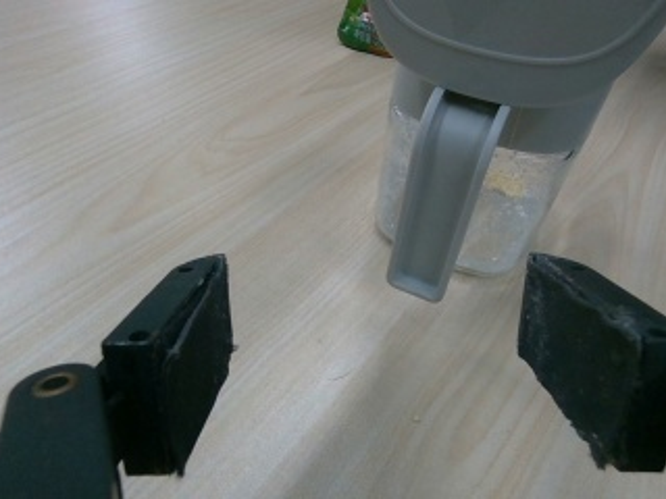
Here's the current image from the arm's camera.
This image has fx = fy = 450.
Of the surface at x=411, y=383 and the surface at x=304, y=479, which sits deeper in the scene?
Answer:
the surface at x=411, y=383
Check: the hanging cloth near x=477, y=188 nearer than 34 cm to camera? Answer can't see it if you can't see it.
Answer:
can't see it
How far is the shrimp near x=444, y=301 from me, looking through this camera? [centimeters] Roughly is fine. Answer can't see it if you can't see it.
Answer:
can't see it
